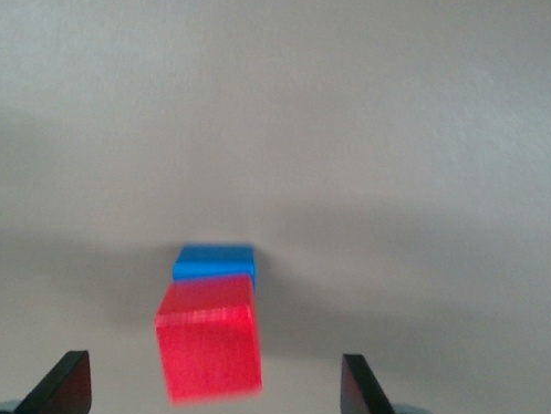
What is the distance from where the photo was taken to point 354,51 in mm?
284

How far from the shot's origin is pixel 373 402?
11.9cm

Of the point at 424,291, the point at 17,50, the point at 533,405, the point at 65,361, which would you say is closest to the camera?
the point at 65,361

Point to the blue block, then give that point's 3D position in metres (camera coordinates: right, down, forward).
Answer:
[212, 264], at (-0.038, 0.035, 0.260)

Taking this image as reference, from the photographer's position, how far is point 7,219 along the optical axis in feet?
0.94

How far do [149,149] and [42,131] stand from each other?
7.3 centimetres

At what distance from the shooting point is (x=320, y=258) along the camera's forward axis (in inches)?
12.11

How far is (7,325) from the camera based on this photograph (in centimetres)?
29.9

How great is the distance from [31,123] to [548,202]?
36.2cm

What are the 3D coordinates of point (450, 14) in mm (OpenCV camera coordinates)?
(114, -125, 285)

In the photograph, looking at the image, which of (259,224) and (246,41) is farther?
(259,224)

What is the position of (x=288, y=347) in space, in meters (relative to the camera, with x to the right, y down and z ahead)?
(0.009, 0.104, 0.318)

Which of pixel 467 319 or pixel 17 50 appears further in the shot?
pixel 467 319

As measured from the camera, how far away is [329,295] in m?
0.31

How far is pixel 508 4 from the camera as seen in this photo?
0.29 m

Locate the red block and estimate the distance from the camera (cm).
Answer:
(208, 340), 19.9 cm

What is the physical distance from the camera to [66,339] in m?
0.30

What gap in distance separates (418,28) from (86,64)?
0.22 metres

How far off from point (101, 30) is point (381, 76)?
186 millimetres
